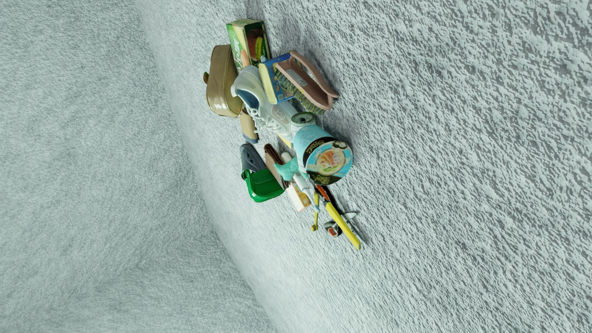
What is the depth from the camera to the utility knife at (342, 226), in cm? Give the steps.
Edge pixels: (326, 203), (360, 248)
Physical span across the view ~ 13.9 cm
Span in pixels = sqrt((360 - 326)**2 + (248 - 203)**2) = 56 px
Focal length ~ 420 px
Depth = focal length * physical span / span in pixels = 420 * 13.9 / 56 = 104.2 cm
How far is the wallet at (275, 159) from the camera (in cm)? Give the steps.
Edge pixels: (263, 147), (288, 181)
Physical span across the view ~ 12.9 cm
Span in pixels = sqrt((288 - 263)**2 + (181 - 147)**2) = 42 px
Depth = focal length * physical span / span in pixels = 420 * 12.9 / 42 = 129.0 cm
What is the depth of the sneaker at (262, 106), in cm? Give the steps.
Edge pixels: (235, 79), (292, 142)
Physical span across the view ~ 20.8 cm
Span in pixels = sqrt((292 - 235)**2 + (142 - 79)**2) = 85 px
Depth = focal length * physical span / span in pixels = 420 * 20.8 / 85 = 102.8 cm
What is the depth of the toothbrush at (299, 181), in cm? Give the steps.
Edge pixels: (285, 151), (313, 204)
Physical span across the view ~ 16.9 cm
Span in pixels = sqrt((313 - 285)**2 + (204 - 151)**2) = 60 px
Depth = focal length * physical span / span in pixels = 420 * 16.9 / 60 = 118.3 cm
